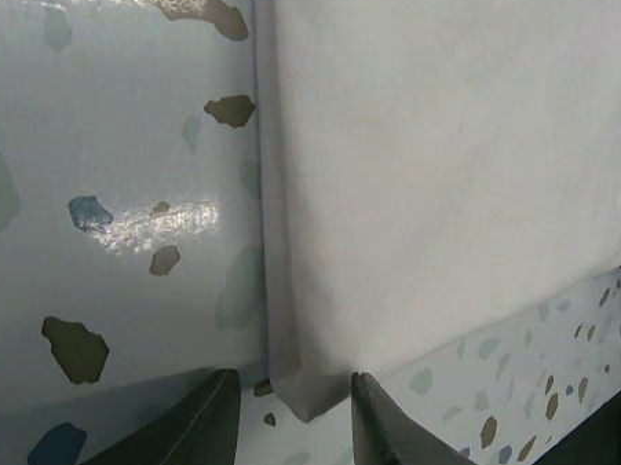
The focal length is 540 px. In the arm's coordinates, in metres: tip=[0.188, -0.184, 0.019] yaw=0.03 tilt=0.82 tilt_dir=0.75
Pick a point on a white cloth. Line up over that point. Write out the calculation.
White cloth: at (474, 114)
Where the gripper would land: (286, 376)
Offset right in the picture ≈ 0.070 m
Offset up in the picture ≈ 0.069 m
Picture right, in the arm's axes = (cos(yaw), sin(yaw)) = (cos(0.03), sin(0.03)) = (1.000, 0.030)
Picture up, in the arm's axes = (-sin(yaw), cos(yaw)) = (-0.030, 1.000)
Move = offset right × picture right + offset up × picture up = 0.070 × (1.000, 0.030) + 0.069 × (-0.030, 1.000) = (0.068, 0.071) m
New position = tip + move = (0.188, -0.184) + (0.068, 0.071) = (0.256, -0.113) m
Length of the move = √(0.068² + 0.071²) = 0.098 m
Lined up before the move (within 0.02 m)? 0.098 ≥ 0.02, so no
